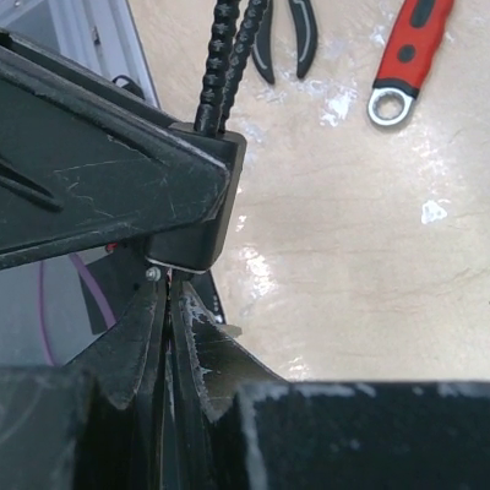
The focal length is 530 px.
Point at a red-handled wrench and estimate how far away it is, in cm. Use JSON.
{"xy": [417, 36], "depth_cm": 39.2}
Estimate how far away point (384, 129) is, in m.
0.408
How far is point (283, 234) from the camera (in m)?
0.433
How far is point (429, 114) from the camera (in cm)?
39.4
